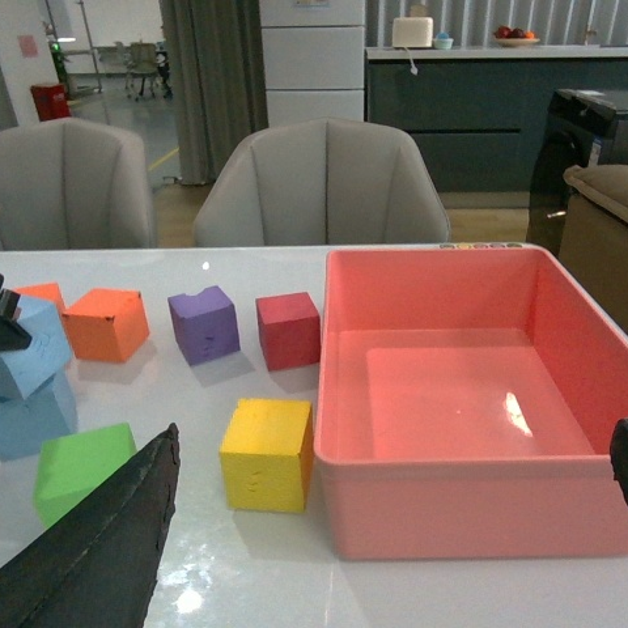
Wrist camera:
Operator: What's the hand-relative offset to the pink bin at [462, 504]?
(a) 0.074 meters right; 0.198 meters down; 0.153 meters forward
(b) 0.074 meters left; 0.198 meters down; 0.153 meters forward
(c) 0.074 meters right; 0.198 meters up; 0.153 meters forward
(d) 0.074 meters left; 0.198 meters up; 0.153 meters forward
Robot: (a) 0.074 meters right; 0.198 meters down; 0.153 meters forward
